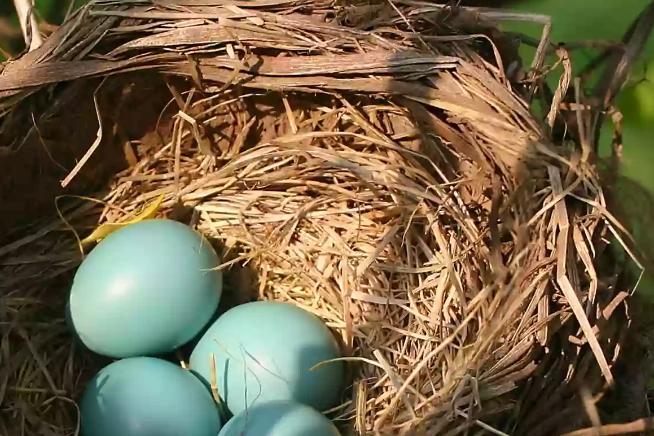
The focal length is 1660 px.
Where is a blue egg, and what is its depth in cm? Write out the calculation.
Location: (144, 290)
Edges: (74, 329), (215, 253)
Size in pixels = sqrt((215 - 74)**2 + (329 - 253)**2) = 160 px
Real size ~ 3.2 cm
Distance = focal length * real size / size in pixels = 1660 * 3.2 / 160 = 33.2 cm
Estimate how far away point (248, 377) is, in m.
0.33
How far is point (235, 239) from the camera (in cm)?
35.5
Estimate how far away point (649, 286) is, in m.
0.29
